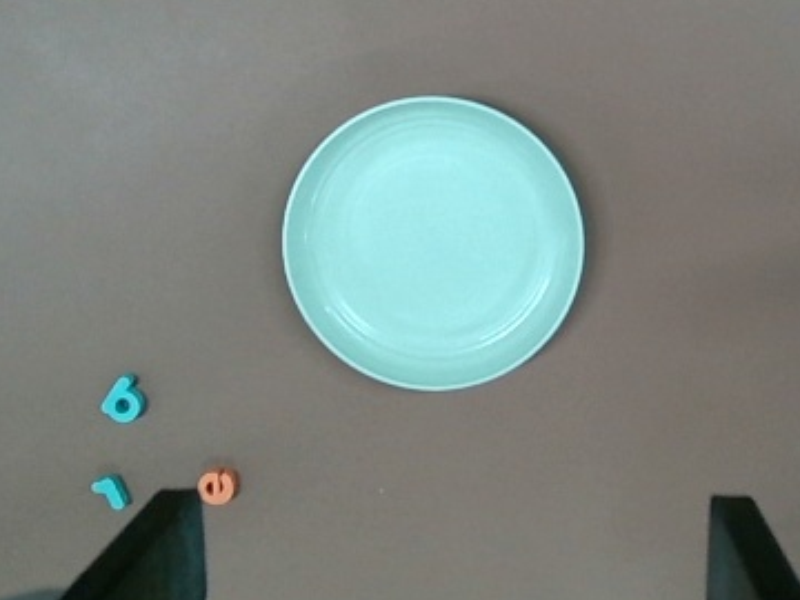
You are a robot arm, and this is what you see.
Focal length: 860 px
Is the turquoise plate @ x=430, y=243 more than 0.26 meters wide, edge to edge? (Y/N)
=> N.
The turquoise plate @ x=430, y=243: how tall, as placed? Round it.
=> Approx. 0.02 meters.
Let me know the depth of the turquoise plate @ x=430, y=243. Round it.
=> Approx. 0.59 meters.
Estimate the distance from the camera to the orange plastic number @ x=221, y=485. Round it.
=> Approx. 0.62 meters.
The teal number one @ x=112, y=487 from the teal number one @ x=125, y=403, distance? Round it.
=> Approx. 0.06 meters.
